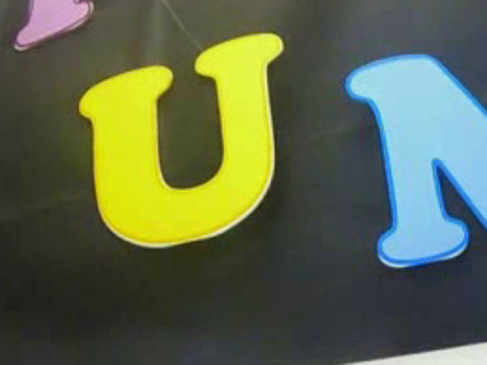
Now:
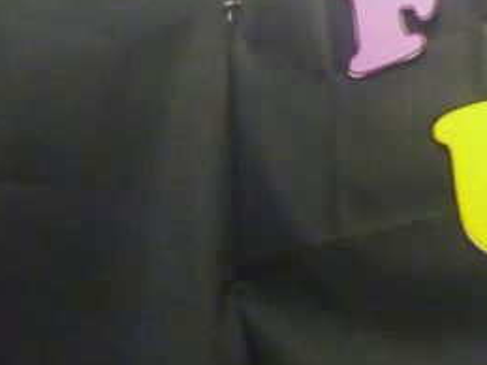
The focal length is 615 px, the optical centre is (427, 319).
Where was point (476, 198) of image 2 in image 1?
[113, 177]
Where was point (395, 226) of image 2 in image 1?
[38, 210]
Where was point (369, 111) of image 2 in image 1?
[29, 86]
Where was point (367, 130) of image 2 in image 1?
[24, 106]
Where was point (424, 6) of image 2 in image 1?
out of view
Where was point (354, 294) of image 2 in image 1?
out of view
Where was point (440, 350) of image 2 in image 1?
[75, 350]
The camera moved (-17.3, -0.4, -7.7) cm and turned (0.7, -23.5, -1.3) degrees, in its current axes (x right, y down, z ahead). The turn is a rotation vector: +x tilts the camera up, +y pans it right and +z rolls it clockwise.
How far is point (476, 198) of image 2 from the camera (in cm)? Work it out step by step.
In image 1: (113, 177)
Lens distortion: too large to triangulate
Depth ≈ 95.6 cm
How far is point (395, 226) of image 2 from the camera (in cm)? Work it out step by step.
In image 1: (38, 210)
Lens distortion: too large to triangulate
Depth ≈ 102.2 cm
